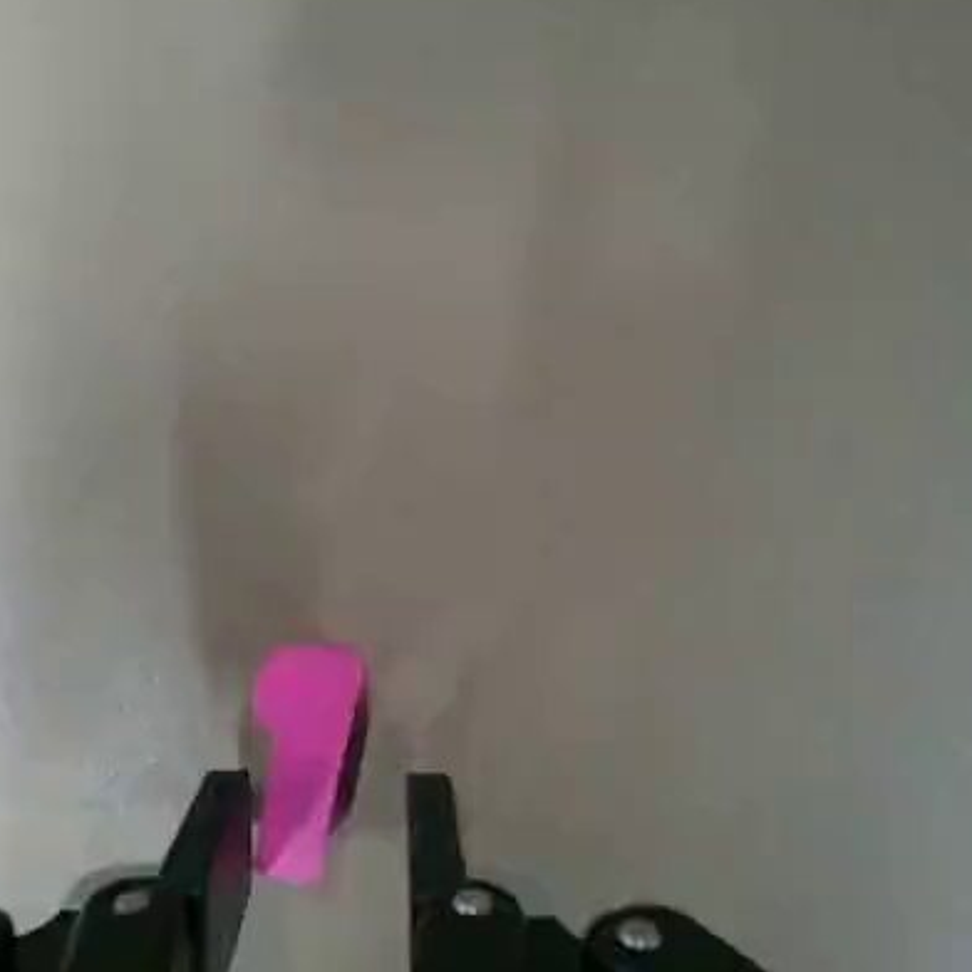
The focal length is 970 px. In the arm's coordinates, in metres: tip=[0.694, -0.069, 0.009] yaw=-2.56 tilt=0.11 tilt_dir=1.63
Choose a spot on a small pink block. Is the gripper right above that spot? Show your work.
Small pink block: pixel (308, 698)
Spot straight below the gripper: (330, 823)
Error right in the picture: about -0.004 m
Error up in the picture: about 0.022 m
Picture right, in the arm's axes = (cos(yaw), sin(yaw)) = (cos(-2.56), sin(-2.56)) = (-0.836, -0.549)
Picture up, in the arm's axes = (-sin(yaw), cos(yaw)) = (0.549, -0.836)
Move = error right * picture right + error up * picture up = -0.004 * (-0.836, -0.549) + 0.022 * (0.549, -0.836) = (0.015, -0.016) m
New position = tip + move = (0.694, -0.069) + (0.015, -0.016) = (0.709, -0.085) m
Distance to move = sqrt(0.015^2 + (-0.016)^2) = 0.022 m
Lined up (within 0.02 m)? 0.022 >= 0.02, so no
